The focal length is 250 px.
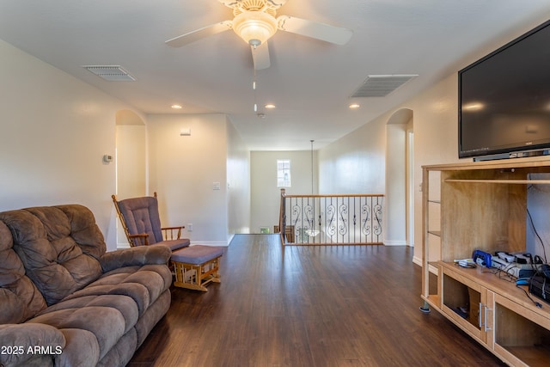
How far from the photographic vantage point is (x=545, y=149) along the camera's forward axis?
5.51ft

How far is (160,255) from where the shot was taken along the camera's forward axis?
2.41 m

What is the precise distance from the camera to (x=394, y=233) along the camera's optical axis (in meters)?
4.75

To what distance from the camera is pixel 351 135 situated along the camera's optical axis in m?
6.68

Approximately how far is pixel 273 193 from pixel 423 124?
7.82 m

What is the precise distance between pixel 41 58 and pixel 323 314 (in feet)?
12.3

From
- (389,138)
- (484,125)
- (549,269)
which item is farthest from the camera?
(389,138)

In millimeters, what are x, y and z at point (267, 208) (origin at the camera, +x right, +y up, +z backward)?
(-321, -1095, -10883)

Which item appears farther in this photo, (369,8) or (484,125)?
(484,125)

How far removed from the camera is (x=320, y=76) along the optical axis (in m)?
2.89

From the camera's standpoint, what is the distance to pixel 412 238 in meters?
4.69

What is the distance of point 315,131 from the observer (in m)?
6.59

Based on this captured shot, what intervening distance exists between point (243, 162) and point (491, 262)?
21.4 feet

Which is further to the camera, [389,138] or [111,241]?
[389,138]

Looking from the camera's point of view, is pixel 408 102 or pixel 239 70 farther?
pixel 408 102

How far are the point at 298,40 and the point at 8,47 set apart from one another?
2605 mm

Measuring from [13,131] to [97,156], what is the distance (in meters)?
1.09

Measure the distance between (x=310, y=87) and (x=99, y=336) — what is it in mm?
3169

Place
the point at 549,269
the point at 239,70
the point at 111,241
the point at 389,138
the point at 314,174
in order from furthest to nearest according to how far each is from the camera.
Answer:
the point at 314,174 > the point at 389,138 > the point at 111,241 > the point at 239,70 > the point at 549,269

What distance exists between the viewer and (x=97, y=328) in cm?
139

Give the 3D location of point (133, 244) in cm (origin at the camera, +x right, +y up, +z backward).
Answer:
(-187, -81, -328)

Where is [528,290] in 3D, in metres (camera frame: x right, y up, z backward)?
(1.63, -0.69, -1.58)

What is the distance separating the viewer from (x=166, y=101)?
3877 millimetres
